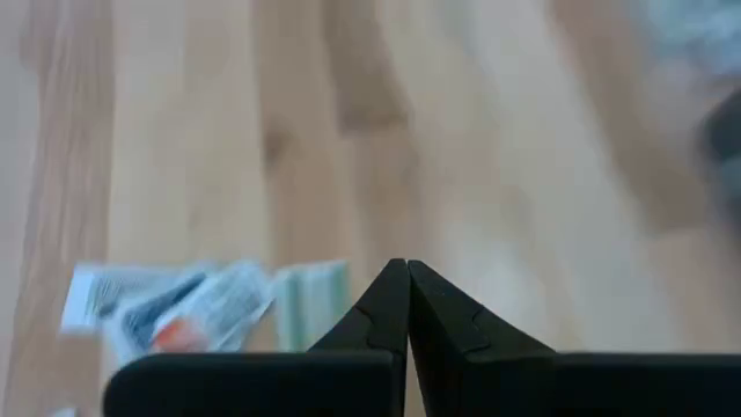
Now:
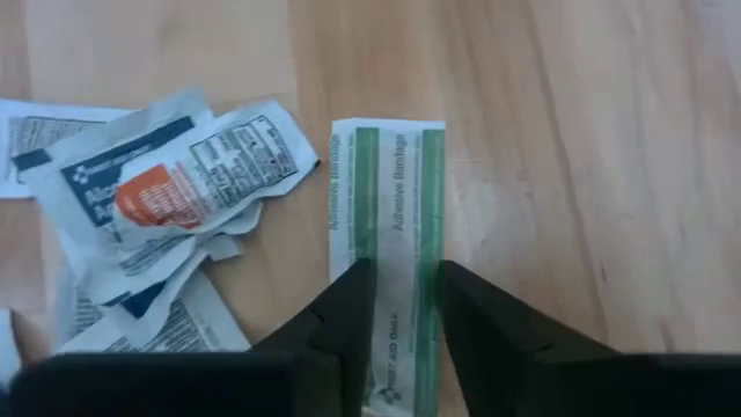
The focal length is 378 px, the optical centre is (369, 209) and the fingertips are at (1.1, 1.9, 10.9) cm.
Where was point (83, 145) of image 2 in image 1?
[137, 296]
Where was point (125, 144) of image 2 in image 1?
[162, 295]
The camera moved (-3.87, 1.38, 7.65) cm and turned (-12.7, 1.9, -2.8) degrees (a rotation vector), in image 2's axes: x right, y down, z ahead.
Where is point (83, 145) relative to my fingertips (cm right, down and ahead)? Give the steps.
Same point in image 1: (137, 296)
Lens distortion: small
With the camera's turn undone = (137, 296) rotated by (12.7, -1.9, 2.8) degrees = (123, 200)
Disparity in y = 200 - 145 = 55 px
Pixels from centre = 200 - 209 = -9 px
Depth = (focal length × move down - pixels from centre × move ahead) / disparity = (378 × 1.38 - (-9) × 7.65) / 55 = (521.64 - (-68.85)) / 55 = 590.49 / 55 = 10.7 cm
Right of the camera = (x - centre x) × depth / focal length = (83 - 369) × 10.7 / 378 = -8.1 cm
Down from the camera = (y - centre y) × depth / focal length = (145 - 209) × 10.7 / 378 = -1.8 cm
Offset = (right, down, depth) - fingertips = (-8.1, -1.8, 10.7) - (1.1, 1.9, 10.9) = (-9.2, -3.7, -0.2) cm
Between the fingers? no
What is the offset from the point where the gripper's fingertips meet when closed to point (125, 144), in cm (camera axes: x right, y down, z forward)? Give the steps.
Same point in image 1: (162, 295)
Lens distortion: small
With the camera's turn undone = (162, 295) rotated by (12.7, -1.9, 2.8) degrees = (148, 200)
Disparity in y = 200 - 144 = 56 px
Pixels from centre = 200 - 209 = -9 px
Depth = (focal length × move down - pixels from centre × move ahead) / disparity = (378 × 1.38 - (-9) × 7.65) / 56 = (521.64 - (-68.85)) / 56 = 590.49 / 56 = 10.5 cm
Right of the camera = (x - centre x) × depth / focal length = (125 - 369) × 10.5 / 378 = -6.8 cm
Down from the camera = (y - centre y) × depth / focal length = (144 - 209) × 10.5 / 378 = -1.8 cm
Offset = (right, down, depth) - fingertips = (-6.8, -1.8, 10.5) - (1.1, 1.9, 10.9) = (-7.9, -3.7, -0.4) cm
Between the fingers? no
